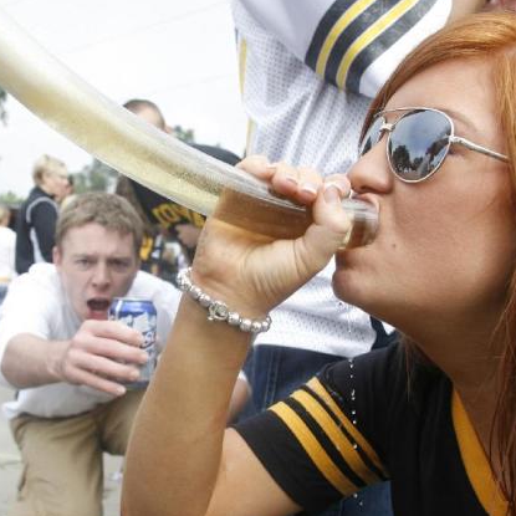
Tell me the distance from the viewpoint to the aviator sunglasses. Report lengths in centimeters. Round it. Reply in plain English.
From where the picture was taken, the aviator sunglasses are about 65 cm away.

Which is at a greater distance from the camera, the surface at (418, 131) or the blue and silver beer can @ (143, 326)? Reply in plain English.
Of the two, the surface at (418, 131) and the blue and silver beer can @ (143, 326), the farther is the blue and silver beer can @ (143, 326).

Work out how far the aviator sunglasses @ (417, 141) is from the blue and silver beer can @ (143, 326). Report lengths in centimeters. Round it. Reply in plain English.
Measured in 3D, the distance from the aviator sunglasses @ (417, 141) to the blue and silver beer can @ (143, 326) is 56 cm.

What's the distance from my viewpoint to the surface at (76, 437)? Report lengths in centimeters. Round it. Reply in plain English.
The z-distance from the camera to the surface at (76, 437) is 155 cm.

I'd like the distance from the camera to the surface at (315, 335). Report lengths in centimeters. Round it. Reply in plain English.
The camera depth at the surface at (315, 335) is 95 cm.

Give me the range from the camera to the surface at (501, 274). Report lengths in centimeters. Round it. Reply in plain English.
The distance between the lens and the surface at (501, 274) is 64 cm.

